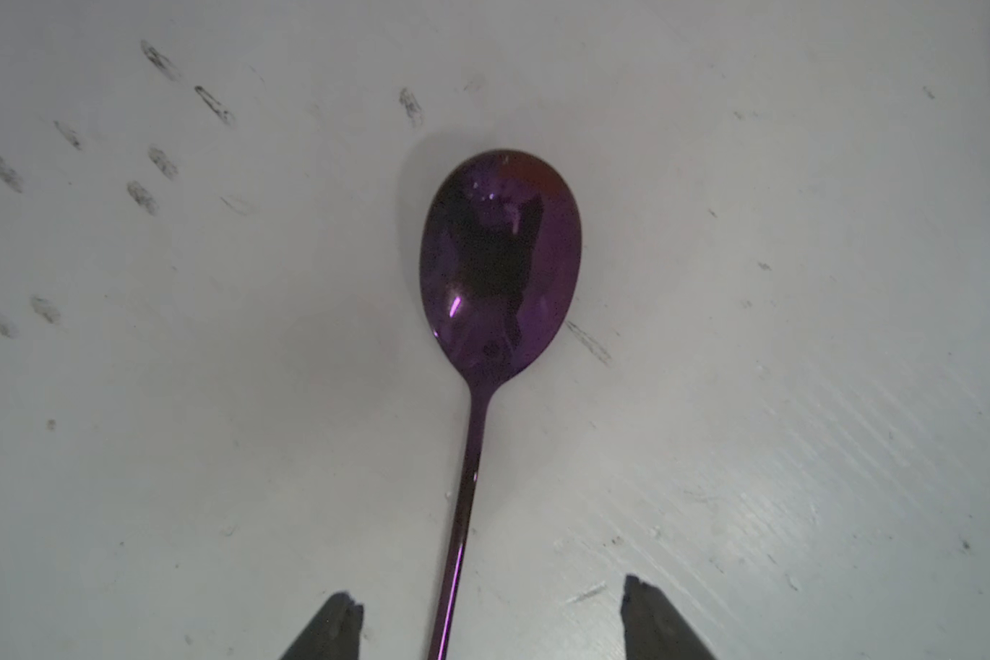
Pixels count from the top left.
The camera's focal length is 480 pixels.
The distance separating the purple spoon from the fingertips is 3.0 inches.
